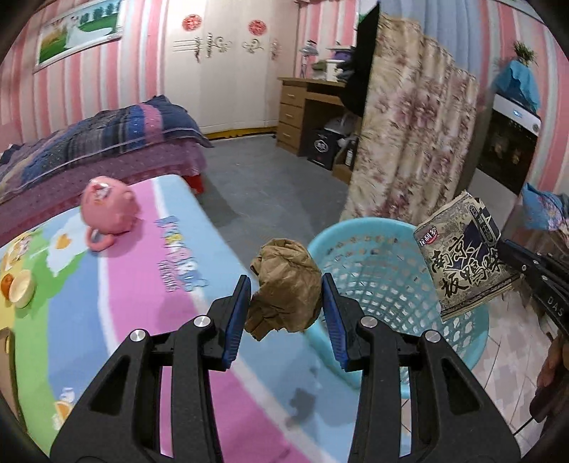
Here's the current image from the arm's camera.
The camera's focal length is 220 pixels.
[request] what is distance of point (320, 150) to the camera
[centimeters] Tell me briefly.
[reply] Seen from the camera, point (320, 150) lies at a depth of 178.9 centimeters.
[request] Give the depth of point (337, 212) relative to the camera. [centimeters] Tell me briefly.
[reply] Relative to the camera, point (337, 212) sits at a depth of 128.1 centimeters.
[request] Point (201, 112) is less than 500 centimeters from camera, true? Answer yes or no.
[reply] yes
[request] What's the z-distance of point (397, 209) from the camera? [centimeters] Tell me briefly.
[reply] Along the camera's viewing axis, point (397, 209) is 80.7 centimeters out.
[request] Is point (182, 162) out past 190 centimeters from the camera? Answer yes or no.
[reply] no
